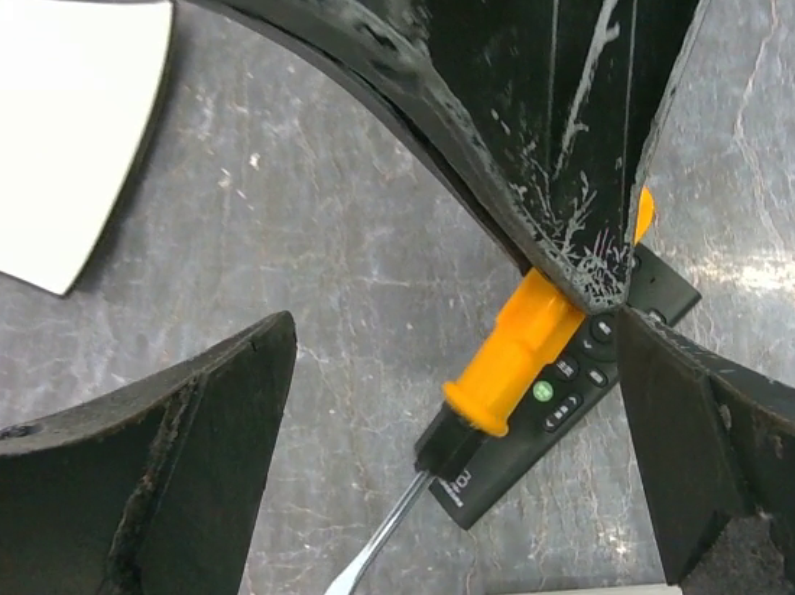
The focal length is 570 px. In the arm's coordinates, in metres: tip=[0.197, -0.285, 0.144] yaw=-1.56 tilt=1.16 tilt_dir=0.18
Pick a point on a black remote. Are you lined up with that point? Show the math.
Black remote: pixel (570, 384)
Where the gripper would land if lowered straight down: (549, 357)
Gap right in the image ~ 0.008 m
Gap up in the image ~ -0.012 m
Image right, in the arm's axes = (cos(yaw), sin(yaw)) = (cos(-1.56), sin(-1.56)) = (0.011, -1.000)
Image up, in the arm's axes = (-sin(yaw), cos(yaw)) = (1.000, 0.011)
Move = gap right * image right + gap up * image up = 0.008 * (0.011, -1.000) + (-0.012) * (1.000, 0.011) = (-0.012, -0.008) m
Goal = tip + move = (0.197, -0.285) + (-0.012, -0.008) = (0.185, -0.293) m
Distance to move = sqrt((-0.012)**2 + (-0.008)**2) = 0.014 m
Lined up (within 0.02 m)? 0.014 < 0.02, so yes
